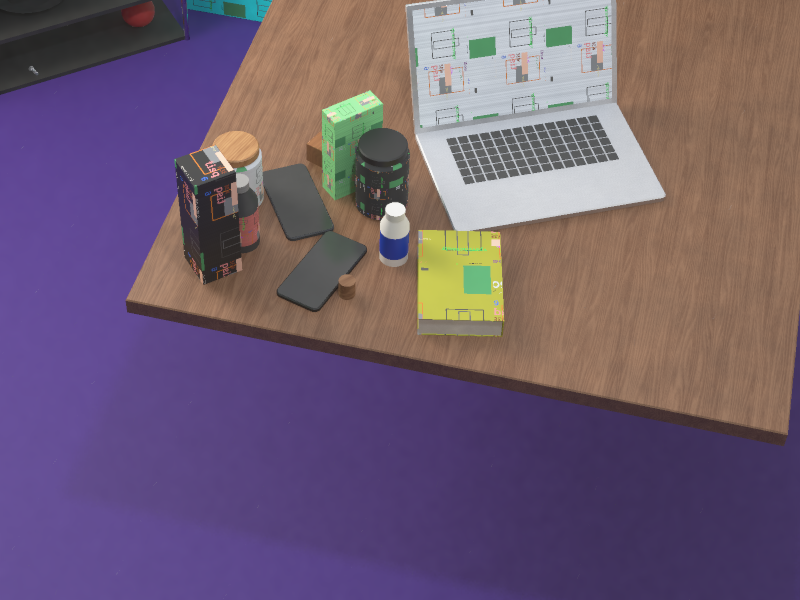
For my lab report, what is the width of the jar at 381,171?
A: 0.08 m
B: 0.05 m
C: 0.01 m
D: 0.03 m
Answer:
A
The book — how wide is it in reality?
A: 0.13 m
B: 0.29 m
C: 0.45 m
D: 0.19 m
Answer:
A
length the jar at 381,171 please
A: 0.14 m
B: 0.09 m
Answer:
A
